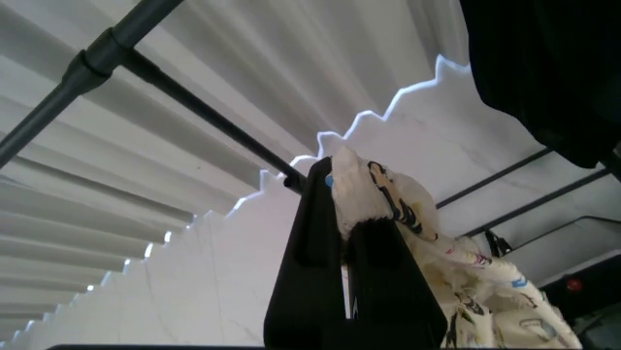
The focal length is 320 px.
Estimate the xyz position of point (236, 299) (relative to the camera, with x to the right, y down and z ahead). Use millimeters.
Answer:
(-313, 537, 1405)

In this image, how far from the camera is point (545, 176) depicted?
39.85 inches

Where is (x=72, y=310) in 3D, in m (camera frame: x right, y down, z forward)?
(-1.433, 0.802, 1.919)

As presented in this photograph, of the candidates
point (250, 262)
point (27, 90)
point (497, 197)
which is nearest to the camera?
point (27, 90)

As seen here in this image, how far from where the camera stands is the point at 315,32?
98.8 cm

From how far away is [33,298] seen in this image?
1.774 m

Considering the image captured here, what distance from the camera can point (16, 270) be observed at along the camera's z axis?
151.1cm

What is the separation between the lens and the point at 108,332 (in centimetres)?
171.3

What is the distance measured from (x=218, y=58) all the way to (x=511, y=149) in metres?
1.029

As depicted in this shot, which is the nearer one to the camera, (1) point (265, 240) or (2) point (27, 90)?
(2) point (27, 90)

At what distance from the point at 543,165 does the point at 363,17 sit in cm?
76.4

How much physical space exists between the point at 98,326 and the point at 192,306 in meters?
0.715

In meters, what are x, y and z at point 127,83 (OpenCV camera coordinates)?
(-0.516, -0.277, 0.902)

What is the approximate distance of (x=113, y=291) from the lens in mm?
1807

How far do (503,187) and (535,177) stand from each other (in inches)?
3.85

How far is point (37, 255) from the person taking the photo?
4.787ft

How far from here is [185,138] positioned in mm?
1151

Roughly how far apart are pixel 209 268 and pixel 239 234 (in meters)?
0.227

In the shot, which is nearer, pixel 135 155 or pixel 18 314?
pixel 135 155

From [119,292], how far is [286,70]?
1582 millimetres

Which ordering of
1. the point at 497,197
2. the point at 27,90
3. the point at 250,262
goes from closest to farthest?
the point at 27,90 → the point at 497,197 → the point at 250,262

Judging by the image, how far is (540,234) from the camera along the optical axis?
3.171 feet

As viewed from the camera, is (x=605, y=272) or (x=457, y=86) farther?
(x=457, y=86)
